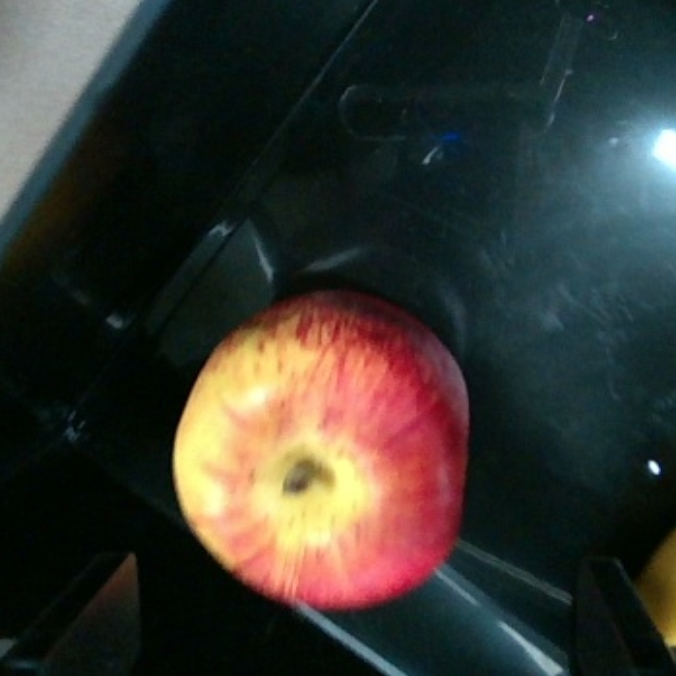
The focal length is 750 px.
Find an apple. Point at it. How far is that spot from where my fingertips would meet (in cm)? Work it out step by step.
Where the fingertips would meet: pixel (358, 598), depth: about 16.4 cm
Apple: pixel (324, 423), depth: about 15.5 cm
Forward = object depth - fingertip depth = 15.5 - 16.4 = -0.9 cm
Right of the fingertips: about -0.6 cm
Down from the fingertips: about -4.0 cm
Total distance = sqrt(forward^2 + right^2 + down^2) = sqrt((-0.9)^2 + (-0.6)^2 + (-4.0)^2) = 4.1 cm
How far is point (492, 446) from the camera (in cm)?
22.5
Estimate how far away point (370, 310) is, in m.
0.185
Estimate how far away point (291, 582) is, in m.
0.165
